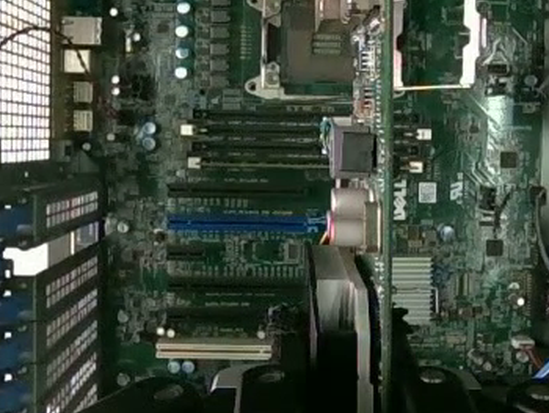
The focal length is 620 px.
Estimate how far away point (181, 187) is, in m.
0.40
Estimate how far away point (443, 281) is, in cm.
40.6
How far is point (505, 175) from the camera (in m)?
0.41
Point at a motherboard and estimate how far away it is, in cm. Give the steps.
Location: (209, 96)
Edge pixels: (82, 146), (539, 137)
Span in pixels = sqrt((539 - 82)^2 + (146 - 137)^2) = 457 px
Real span ≈ 29.5 cm
Distance from the camera = focal length * real span / span in pixels = 620 * 29.5 / 457 = 40.0 cm
